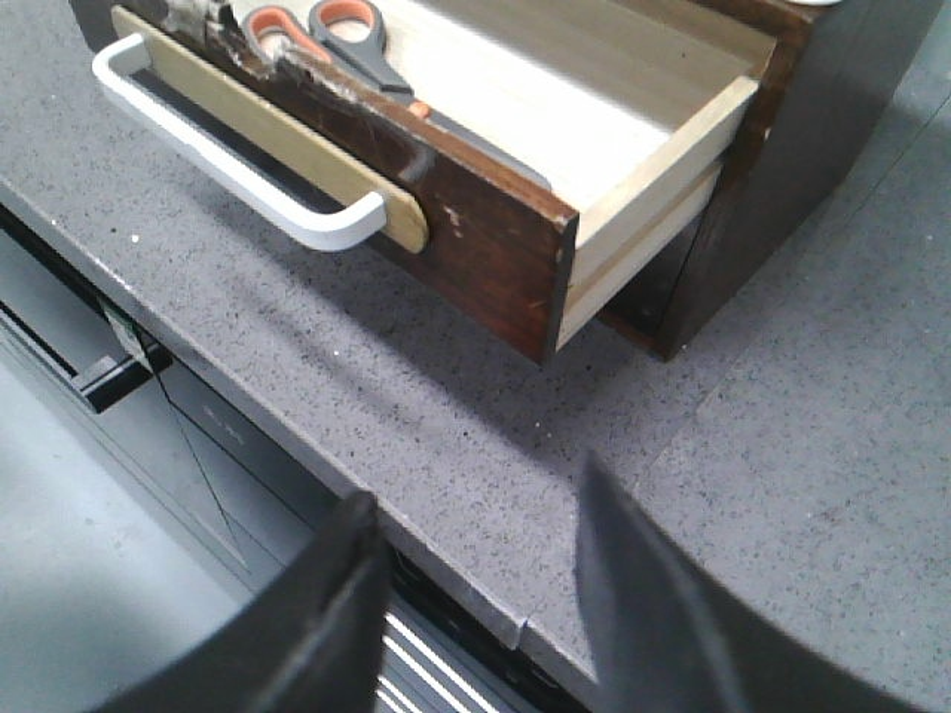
Input: Tool frame: the white handle at (321, 230)'s up/down offset from the tool axis? Use millimetres.
Output: up 14 mm
Input: From the tips of the fingers, how far forward along the approach axis is the drawer at (618, 97)?
1. 170 mm 2. 96 mm 3. 304 mm
Output: 3. 304 mm
Input: Check whether the white handle at (321, 230) lies right of the TCP.
1. No 2. Yes
Output: 1. No
